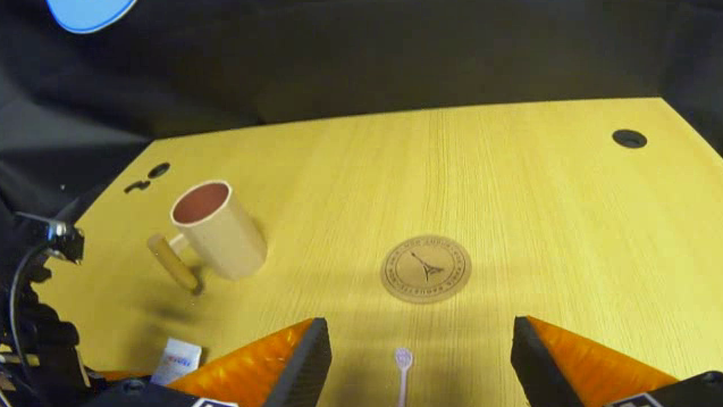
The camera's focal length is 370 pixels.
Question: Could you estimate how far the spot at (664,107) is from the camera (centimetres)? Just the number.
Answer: 45.4

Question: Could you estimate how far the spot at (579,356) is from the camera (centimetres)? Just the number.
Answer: 10.0

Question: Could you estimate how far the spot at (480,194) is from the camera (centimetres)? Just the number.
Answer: 41.4

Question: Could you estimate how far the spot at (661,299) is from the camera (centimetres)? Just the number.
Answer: 24.2

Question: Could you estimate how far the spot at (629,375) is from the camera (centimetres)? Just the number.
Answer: 7.9

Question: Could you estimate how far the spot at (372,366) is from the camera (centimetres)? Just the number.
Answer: 27.9

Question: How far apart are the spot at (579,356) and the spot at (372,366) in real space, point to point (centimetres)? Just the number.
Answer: 21.2

